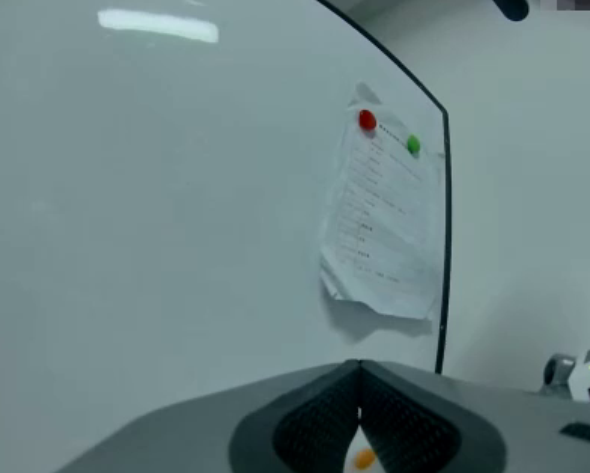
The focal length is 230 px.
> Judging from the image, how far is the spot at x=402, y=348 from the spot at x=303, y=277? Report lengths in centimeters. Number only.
17
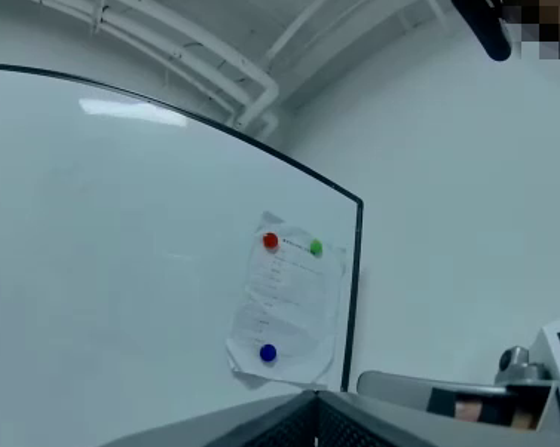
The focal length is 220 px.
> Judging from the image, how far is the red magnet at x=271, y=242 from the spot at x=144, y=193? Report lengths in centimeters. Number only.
24
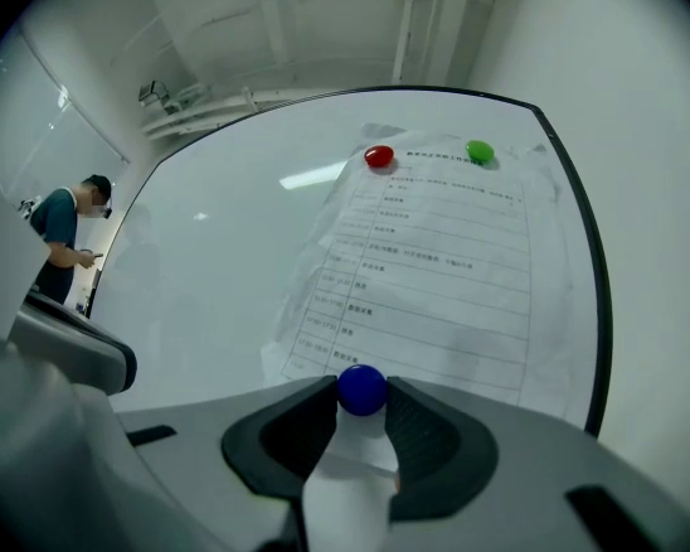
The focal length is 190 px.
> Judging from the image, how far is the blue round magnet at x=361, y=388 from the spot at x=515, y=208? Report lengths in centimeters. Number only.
18
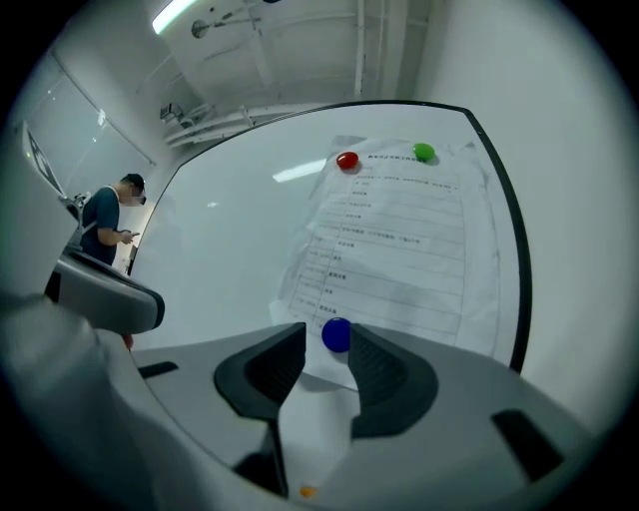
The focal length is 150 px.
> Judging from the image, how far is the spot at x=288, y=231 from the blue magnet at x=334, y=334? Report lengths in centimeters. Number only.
12
